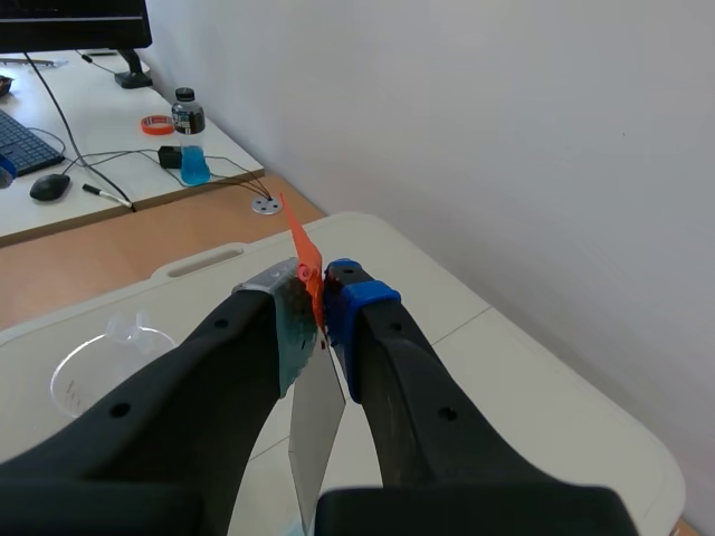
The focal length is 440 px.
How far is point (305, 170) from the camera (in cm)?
104.7
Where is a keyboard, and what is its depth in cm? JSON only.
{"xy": [30, 155], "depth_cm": 102.7}
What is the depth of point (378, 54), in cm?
74.8
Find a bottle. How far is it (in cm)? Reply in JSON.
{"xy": [187, 112], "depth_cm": 93.7}
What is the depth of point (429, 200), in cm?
78.0
